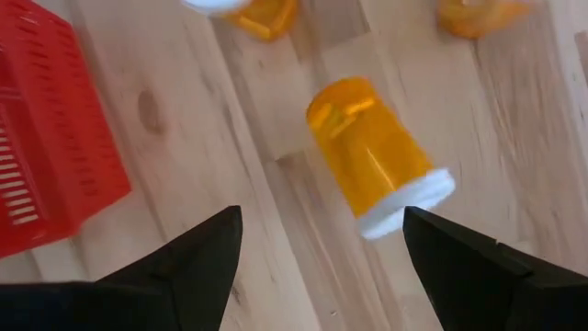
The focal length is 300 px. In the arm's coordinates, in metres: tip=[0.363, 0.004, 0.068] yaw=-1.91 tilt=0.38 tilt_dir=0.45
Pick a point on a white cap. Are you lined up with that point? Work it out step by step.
White cap: pixel (424, 193)
Spot straight below the gripper: (349, 186)
Offset right in the image ≈ 0.036 m
Offset up in the image ≈ 0.006 m (measured in the arm's xy plane; from this camera angle, the point appears below the landing spot)
Image right, in the arm's axes = (cos(yaw), sin(yaw)) = (cos(-1.91), sin(-1.91)) = (-0.333, -0.943)
Image up, in the arm's axes = (-sin(yaw), cos(yaw)) = (0.943, -0.333)
Move = offset right * image right + offset up * image up = 0.036 * (-0.333, -0.943) + 0.006 * (0.943, -0.333) = (-0.006, -0.036) m
Goal = tip + move = (0.363, 0.004) + (-0.006, -0.036) = (0.357, -0.032) m
Length of the move = sqrt((-0.006)^2 + (-0.036)^2) = 0.036 m
Lined up (within 0.02 m)? 0.036 >= 0.02, so no
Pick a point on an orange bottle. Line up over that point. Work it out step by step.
Orange bottle: pixel (389, 178)
Spot straight below the gripper: (349, 186)
Offset right in the image ≈ 0.022 m
Offset up in the image ≈ 0.012 m
Image right, in the arm's axes = (cos(yaw), sin(yaw)) = (cos(-1.91), sin(-1.91)) = (-0.333, -0.943)
Image up, in the arm's axes = (-sin(yaw), cos(yaw)) = (0.943, -0.333)
Move = offset right * image right + offset up * image up = 0.022 * (-0.333, -0.943) + 0.012 * (0.943, -0.333) = (0.004, -0.025) m
Goal = tip + move = (0.363, 0.004) + (0.004, -0.025) = (0.367, -0.021) m
Length of the move = sqrt(0.004^2 + (-0.025)^2) = 0.025 m
Lined up to begin with (within 0.02 m)? 0.025 >= 0.02, so no
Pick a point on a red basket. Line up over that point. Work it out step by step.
Red basket: pixel (64, 179)
Spot straight below the gripper: (349, 186)
Offset right in the image ≈ -0.146 m
Offset up in the image ≈ 0.007 m
Image right, in the arm's axes = (cos(yaw), sin(yaw)) = (cos(-1.91), sin(-1.91)) = (-0.333, -0.943)
Image up, in the arm's axes = (-sin(yaw), cos(yaw)) = (0.943, -0.333)
Move = offset right * image right + offset up * image up = -0.146 * (-0.333, -0.943) + 0.007 * (0.943, -0.333) = (0.055, 0.135) m
Goal = tip + move = (0.363, 0.004) + (0.055, 0.135) = (0.418, 0.139) m
Length of the move = sqrt(0.055^2 + 0.135^2) = 0.146 m
Lined up to begin with (within 0.02 m)? 0.146 >= 0.02, so no
